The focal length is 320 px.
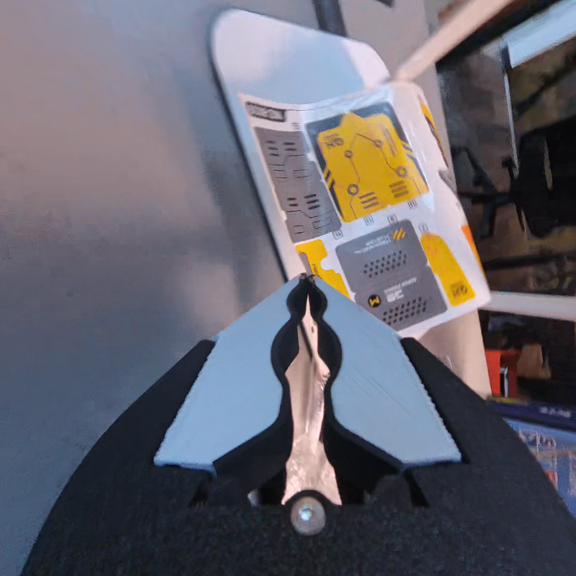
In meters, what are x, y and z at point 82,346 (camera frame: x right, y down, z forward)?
(-0.074, 0.022, 0.121)

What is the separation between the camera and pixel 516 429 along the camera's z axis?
0.237m

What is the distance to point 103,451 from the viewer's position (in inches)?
2.60

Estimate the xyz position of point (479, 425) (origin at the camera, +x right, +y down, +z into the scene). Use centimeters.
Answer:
(4.3, 3.1, 6.6)

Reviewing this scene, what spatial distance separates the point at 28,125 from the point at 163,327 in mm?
82

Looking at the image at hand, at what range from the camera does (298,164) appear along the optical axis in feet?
0.611

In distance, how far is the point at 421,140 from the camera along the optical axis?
0.647 ft

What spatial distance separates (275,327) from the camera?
0.330 ft

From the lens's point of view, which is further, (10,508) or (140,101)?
(140,101)

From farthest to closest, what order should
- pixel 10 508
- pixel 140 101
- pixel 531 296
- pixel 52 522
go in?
1. pixel 531 296
2. pixel 140 101
3. pixel 10 508
4. pixel 52 522

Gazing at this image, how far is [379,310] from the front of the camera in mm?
176

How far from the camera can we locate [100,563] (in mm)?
46

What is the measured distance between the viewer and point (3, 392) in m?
0.107

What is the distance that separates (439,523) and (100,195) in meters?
0.145

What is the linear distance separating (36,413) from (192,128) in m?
0.131

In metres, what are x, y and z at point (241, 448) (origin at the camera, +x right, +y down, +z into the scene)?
(-0.009, 0.033, 0.064)

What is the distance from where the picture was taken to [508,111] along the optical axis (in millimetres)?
2885

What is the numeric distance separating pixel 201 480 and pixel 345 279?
13.5 cm

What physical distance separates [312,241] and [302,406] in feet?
0.309

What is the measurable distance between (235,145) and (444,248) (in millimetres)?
128

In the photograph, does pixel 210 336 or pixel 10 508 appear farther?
pixel 210 336

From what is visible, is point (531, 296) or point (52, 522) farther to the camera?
point (531, 296)

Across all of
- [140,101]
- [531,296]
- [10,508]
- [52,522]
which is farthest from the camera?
[531,296]
